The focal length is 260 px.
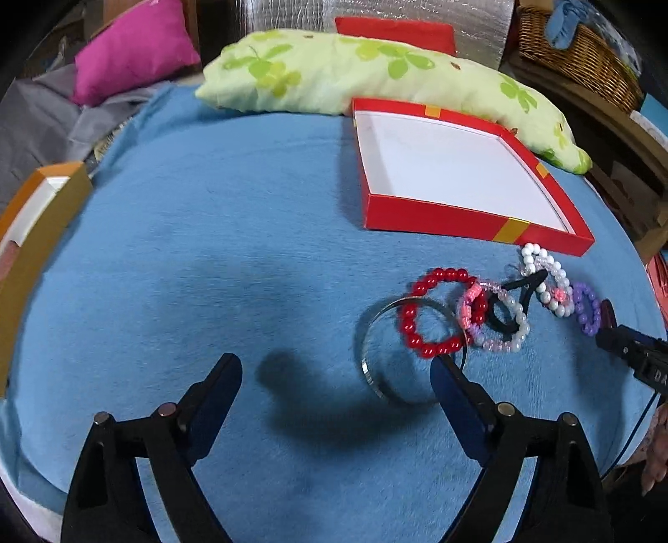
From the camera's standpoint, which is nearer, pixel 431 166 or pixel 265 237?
pixel 265 237

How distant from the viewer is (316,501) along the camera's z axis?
0.098 m

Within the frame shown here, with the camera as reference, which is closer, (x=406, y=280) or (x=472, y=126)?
(x=406, y=280)

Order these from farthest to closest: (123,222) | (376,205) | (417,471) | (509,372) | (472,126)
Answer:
(472,126)
(123,222)
(376,205)
(509,372)
(417,471)

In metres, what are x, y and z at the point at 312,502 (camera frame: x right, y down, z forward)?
(-0.011, 0.111, 0.097)

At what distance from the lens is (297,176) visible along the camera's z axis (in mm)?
226

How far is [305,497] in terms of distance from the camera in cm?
9.8

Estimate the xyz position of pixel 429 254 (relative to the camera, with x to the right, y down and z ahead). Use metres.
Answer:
(0.069, -0.024, 0.176)

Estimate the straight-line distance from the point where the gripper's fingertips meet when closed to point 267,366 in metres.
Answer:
0.037

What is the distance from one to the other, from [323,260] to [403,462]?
0.133 m

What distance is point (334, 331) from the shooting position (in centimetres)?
14.3

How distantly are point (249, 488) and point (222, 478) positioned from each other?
1.5 cm

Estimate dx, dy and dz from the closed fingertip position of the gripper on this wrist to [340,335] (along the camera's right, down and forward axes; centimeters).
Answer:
(0.4, -0.8, 1.2)

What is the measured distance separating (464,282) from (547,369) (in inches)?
3.63

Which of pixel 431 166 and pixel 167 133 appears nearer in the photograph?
pixel 431 166

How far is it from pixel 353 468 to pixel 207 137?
1.345 feet

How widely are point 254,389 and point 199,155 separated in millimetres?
289

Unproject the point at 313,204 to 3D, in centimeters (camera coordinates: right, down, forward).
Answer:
(-1.6, -6.7, 20.2)

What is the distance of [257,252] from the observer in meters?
0.173

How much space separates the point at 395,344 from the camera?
0.461ft

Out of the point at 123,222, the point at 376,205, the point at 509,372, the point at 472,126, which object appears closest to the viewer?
the point at 509,372

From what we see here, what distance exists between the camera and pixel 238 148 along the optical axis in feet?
0.870

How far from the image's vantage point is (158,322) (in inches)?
5.55

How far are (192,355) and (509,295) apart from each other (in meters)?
0.206

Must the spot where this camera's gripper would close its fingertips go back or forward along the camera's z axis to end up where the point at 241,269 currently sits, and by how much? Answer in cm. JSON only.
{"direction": "forward", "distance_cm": 3.4}

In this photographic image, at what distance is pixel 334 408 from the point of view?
12.2 cm

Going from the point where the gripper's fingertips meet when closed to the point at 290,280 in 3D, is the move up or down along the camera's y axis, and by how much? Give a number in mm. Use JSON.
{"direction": "up", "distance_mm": 38}
